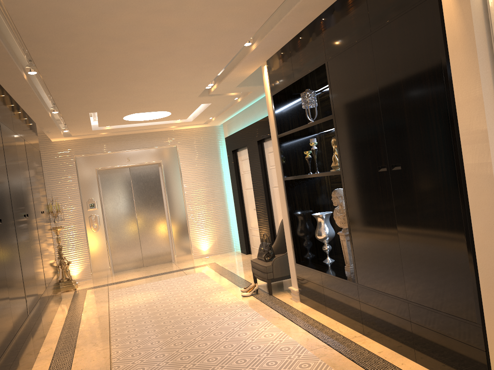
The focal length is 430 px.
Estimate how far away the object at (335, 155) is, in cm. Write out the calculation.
Opposite edges: (332, 137), (335, 170)
Real size ~ 31.1 cm
Size in pixels = sqrt((335 - 332)**2 + (170 - 137)**2) = 33 px
Depth = focal length * real size / size in pixels = 430 * 31.1 / 33 = 405.2 cm
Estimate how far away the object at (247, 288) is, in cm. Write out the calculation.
Opposite edges: (240, 291), (255, 284)
Real size ~ 21.7 cm
Size in pixels = sqrt((255 - 240)**2 + (291 - 284)**2) = 17 px
Depth = focal length * real size / size in pixels = 430 * 21.7 / 17 = 548.9 cm
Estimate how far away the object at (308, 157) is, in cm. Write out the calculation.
Opposite edges: (309, 139), (311, 174)
Real size ~ 36.1 cm
Size in pixels = sqrt((311 - 309)**2 + (174 - 139)**2) = 35 px
Depth = focal length * real size / size in pixels = 430 * 36.1 / 35 = 443.5 cm
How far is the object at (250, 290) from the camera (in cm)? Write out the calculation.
Opposite edges: (241, 294), (258, 286)
Real size ~ 23.7 cm
Size in pixels = sqrt((258 - 241)**2 + (294 - 286)**2) = 19 px
Depth = focal length * real size / size in pixels = 430 * 23.7 / 19 = 536.4 cm
